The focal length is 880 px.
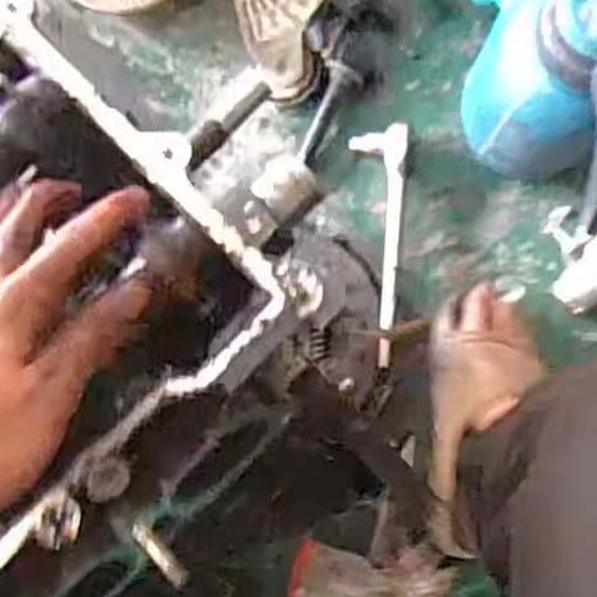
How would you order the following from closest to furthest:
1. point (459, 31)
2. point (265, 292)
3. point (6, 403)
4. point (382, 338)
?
point (6, 403), point (265, 292), point (382, 338), point (459, 31)

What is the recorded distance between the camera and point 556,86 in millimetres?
707

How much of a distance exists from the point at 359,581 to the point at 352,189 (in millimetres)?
409

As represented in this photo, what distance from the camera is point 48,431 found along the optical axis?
30.9cm

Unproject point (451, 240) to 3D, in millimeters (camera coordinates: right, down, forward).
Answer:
(159, -56, 926)

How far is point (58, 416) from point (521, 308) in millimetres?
662

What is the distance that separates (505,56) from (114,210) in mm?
509

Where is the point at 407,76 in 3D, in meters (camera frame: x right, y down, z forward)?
(0.113, -0.223, 0.944)

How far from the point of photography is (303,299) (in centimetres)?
36.8

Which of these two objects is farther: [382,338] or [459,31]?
[459,31]

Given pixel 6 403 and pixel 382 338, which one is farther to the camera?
pixel 382 338

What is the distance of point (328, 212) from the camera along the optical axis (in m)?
0.925

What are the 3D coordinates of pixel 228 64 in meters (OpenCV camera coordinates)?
(-0.072, -0.236, 0.948)

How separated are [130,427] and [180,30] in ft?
2.161

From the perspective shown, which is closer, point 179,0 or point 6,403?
point 6,403

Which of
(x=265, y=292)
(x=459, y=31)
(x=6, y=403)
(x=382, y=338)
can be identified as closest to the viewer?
(x=6, y=403)

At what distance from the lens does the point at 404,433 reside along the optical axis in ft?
2.855

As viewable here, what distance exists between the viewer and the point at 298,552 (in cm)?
88.3

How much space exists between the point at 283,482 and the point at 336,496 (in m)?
0.056

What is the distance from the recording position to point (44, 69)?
411 millimetres

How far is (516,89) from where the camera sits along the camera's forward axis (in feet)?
2.500

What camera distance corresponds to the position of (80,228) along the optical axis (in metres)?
0.340

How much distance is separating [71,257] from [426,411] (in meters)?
0.587
